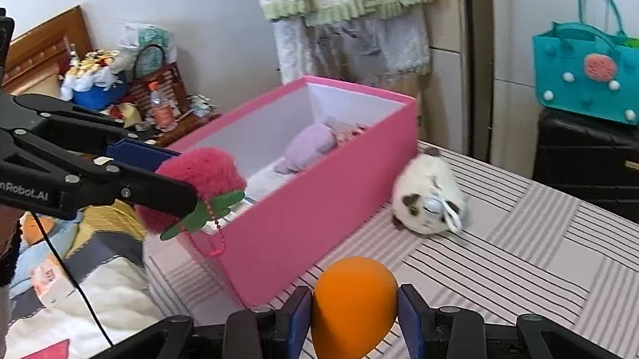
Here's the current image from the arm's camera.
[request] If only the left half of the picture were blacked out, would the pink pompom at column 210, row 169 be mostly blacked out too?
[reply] yes
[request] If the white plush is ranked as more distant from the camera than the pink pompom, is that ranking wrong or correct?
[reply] correct
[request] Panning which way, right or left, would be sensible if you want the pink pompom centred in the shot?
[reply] left
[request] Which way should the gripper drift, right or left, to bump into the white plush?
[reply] right
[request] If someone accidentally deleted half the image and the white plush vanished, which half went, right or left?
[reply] right
